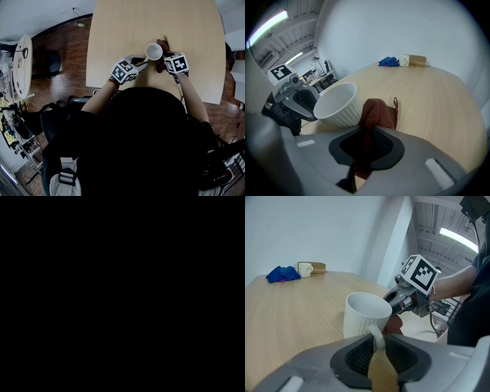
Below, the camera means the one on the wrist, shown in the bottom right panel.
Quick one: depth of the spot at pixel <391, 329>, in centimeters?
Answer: 17.8 centimeters
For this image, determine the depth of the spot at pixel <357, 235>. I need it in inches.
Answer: 31.4 inches
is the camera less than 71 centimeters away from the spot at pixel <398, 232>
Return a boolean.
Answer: false
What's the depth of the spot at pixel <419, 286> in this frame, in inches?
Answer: 5.1 inches
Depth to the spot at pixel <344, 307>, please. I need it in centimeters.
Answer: 27.3 centimeters
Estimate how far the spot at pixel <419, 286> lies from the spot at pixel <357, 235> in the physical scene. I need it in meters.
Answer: 1.007 meters
